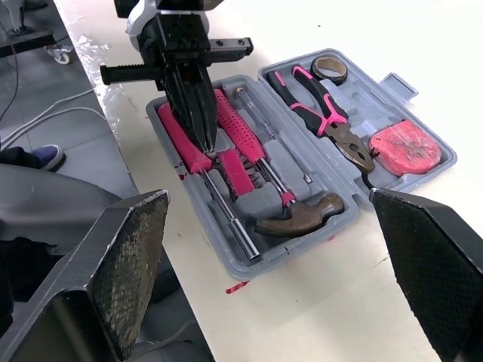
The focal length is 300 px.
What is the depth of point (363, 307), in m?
0.213
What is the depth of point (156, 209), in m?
0.090
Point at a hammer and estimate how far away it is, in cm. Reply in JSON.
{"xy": [272, 179], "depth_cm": 25.5}
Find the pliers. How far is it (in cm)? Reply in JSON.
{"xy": [324, 114], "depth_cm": 30.5}
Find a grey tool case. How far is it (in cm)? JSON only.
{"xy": [261, 202], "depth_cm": 24.2}
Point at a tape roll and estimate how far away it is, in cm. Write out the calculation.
Location: (326, 68)
Edges: (311, 63), (347, 74)
Apparent span = √((347 - 311)² + (74 - 63)²) = 38 px
Physical span ≈ 4.3 cm
Depth = focal length × physical span / apparent span = 300 × 4.3 / 38 = 33.9 cm
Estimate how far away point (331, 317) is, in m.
0.208
